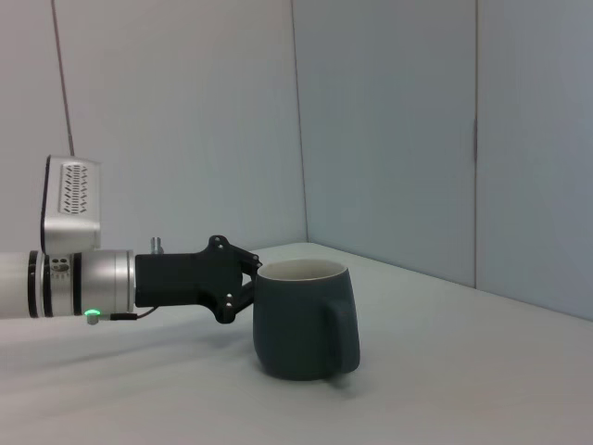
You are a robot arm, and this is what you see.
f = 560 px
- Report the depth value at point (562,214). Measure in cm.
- Approx. 58.9 centimeters
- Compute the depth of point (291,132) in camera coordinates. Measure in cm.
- Approx. 101.0 centimeters
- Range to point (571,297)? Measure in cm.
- Approx. 59.6 centimeters
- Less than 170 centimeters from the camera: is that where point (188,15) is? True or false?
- True
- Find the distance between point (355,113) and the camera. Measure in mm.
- Approx. 864 millimeters
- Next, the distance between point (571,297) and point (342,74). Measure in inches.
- Approx. 18.7 inches
